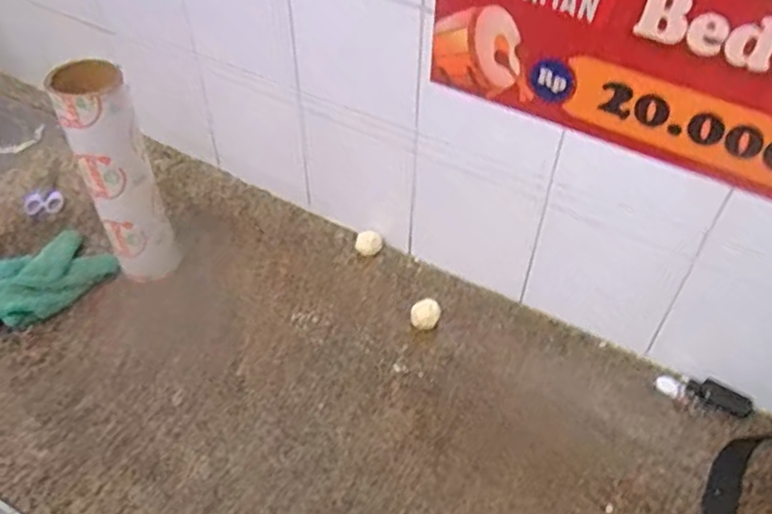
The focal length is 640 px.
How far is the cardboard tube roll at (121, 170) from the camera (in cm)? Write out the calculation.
Edges: (74, 59), (165, 275)
Real size ≈ 32.6 cm
Size in pixels = √((165 − 74)² + (275 − 59)²) = 234 px
Depth = focal length × real size / size in pixels = 640 × 32.6 / 234 = 89.2 cm
